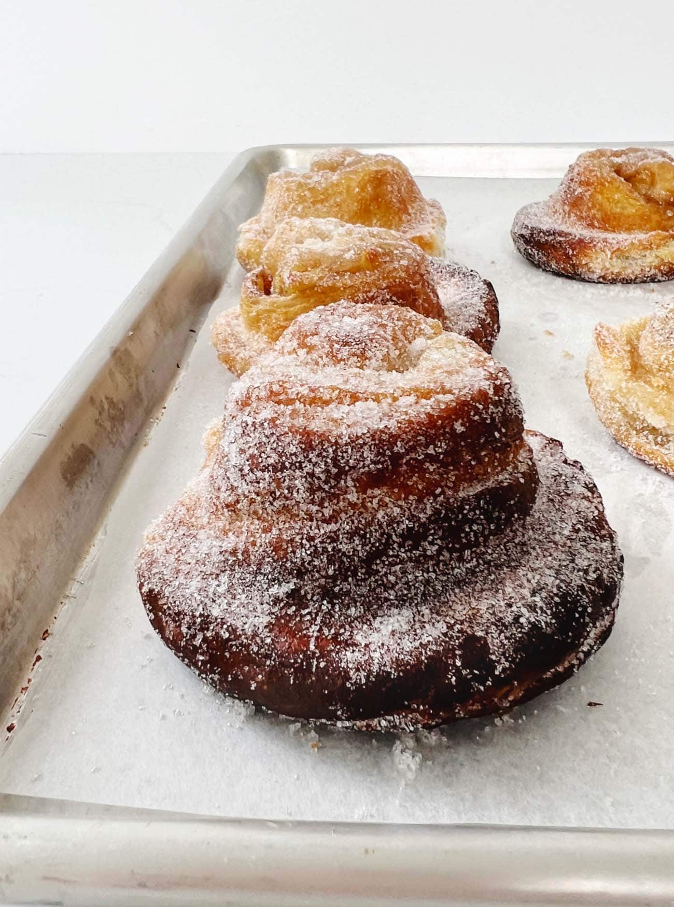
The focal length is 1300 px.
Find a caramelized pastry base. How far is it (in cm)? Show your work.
Location: (404, 617)
Edge pixels: (171, 646), (618, 588)
Size in the image = sqrt((618 - 171)^2 + (646 - 588)^2) = 451 px
Real size ≈ 10.6 cm
Depth = focal length * real size / size in the image = 1300 * 10.6 / 451 = 30.6 cm
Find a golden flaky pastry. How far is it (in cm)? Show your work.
Location: (351, 278)
Edge pixels: (218, 318), (485, 280)
Size in the image = sqrt((485 - 218)^2 + (318 - 280)^2) = 270 px
Real size ≈ 9.0 cm
Depth = focal length * real size / size in the image = 1300 * 9.0 / 270 = 43.3 cm
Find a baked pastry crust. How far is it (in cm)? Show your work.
Location: (381, 534)
Edge pixels: (170, 509), (620, 563)
Size in the image = sqrt((620 - 170)^2 + (563 - 509)^2) = 453 px
Real size ≈ 10.7 cm
Depth = focal length * real size / size in the image = 1300 * 10.7 / 453 = 30.7 cm
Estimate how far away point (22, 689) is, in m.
0.330
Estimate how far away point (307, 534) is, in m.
0.305
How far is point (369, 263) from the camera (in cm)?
41.5
